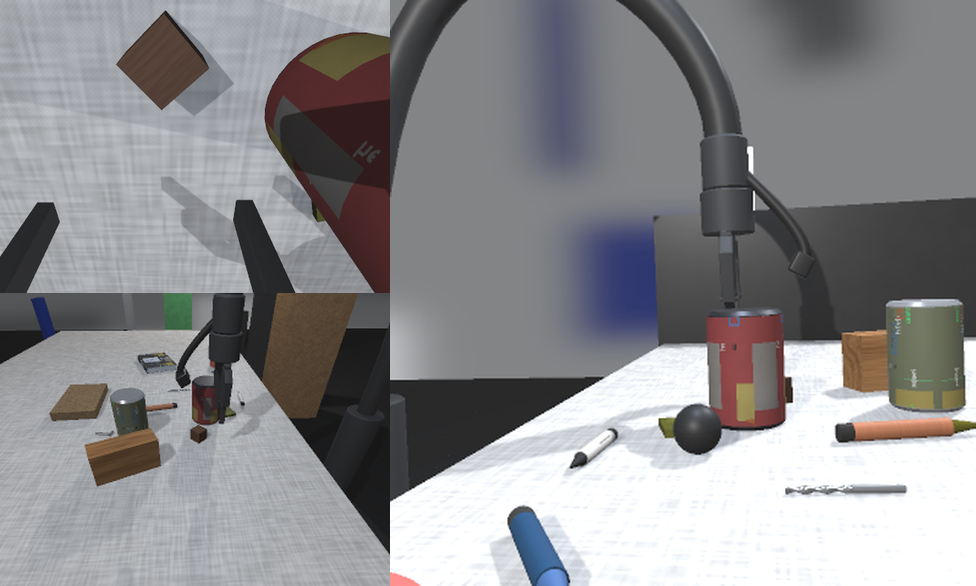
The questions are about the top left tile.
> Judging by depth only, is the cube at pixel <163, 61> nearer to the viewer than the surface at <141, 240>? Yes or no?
Yes.
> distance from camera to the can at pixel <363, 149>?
8 cm.
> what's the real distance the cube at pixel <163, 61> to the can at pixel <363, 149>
8 cm.
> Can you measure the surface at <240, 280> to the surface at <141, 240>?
10 cm.
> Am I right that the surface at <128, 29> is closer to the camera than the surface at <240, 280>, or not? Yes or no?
Yes.
